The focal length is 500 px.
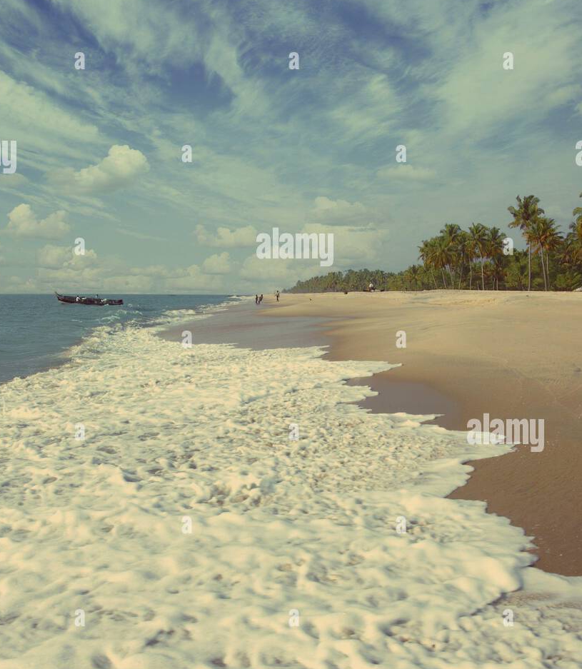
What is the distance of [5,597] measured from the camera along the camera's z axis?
17.6ft

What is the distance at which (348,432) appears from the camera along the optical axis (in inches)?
432

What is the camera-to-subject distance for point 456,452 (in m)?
9.51

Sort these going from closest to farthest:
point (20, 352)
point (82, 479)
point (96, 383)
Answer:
point (82, 479) → point (96, 383) → point (20, 352)

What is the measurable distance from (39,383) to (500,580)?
16906 millimetres

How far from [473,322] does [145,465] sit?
23646 millimetres

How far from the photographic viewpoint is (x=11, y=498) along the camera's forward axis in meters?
7.97

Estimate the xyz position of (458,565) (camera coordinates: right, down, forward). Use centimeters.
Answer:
(180, 244, 566)

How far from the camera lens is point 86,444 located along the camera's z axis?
10652mm

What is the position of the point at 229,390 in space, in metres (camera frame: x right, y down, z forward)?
(-1.86, 1.65, 15.56)

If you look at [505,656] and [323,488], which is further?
[323,488]

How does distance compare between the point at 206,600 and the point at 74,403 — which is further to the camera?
the point at 74,403

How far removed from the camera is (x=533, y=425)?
10.6 meters

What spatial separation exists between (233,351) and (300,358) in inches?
201

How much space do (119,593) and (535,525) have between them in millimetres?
4894

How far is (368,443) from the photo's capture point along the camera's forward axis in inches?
402

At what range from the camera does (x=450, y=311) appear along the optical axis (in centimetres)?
3986

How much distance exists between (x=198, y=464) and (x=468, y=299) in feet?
222

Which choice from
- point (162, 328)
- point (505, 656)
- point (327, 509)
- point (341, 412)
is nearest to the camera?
point (505, 656)

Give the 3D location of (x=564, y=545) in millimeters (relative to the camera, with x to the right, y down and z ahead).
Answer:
(3114, 2373, 5995)

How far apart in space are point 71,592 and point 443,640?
357cm

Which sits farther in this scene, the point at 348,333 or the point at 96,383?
the point at 348,333

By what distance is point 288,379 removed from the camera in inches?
673
